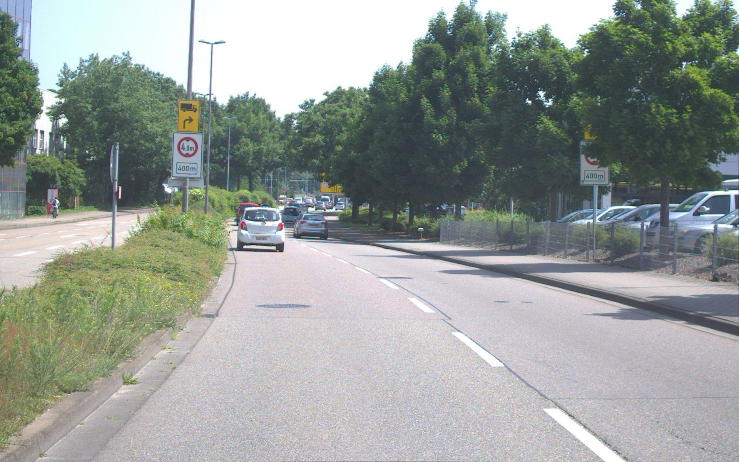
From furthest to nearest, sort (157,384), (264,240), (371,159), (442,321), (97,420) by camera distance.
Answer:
(371,159) > (264,240) > (442,321) > (157,384) > (97,420)

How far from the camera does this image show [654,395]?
11.1 m

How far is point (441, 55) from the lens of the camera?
64.8 metres

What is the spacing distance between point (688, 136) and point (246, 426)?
24417 mm

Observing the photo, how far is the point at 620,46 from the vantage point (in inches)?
1304

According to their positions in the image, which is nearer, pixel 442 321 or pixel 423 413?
pixel 423 413

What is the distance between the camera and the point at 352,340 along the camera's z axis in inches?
600

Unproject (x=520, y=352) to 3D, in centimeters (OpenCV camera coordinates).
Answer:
(167, 136, 1435)

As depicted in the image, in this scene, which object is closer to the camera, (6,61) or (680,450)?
(680,450)

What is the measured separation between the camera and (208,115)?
1452 inches

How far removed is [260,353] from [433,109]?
5110 cm

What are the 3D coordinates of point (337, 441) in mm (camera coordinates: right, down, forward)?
(-199, 1436, 8843)

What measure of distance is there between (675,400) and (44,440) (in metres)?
5.32

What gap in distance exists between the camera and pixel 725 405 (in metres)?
10.5

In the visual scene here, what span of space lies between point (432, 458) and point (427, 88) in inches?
2227

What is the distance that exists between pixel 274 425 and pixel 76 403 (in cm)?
152

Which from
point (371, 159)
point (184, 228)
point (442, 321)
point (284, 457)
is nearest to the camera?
point (284, 457)

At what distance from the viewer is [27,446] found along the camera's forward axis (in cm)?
768

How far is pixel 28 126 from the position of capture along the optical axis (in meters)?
74.0

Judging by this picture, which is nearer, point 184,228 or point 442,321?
point 442,321

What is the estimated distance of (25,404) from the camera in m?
8.76

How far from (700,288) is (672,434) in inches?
612

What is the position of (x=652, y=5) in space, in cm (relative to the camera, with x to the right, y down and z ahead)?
(711, -544, 3280)
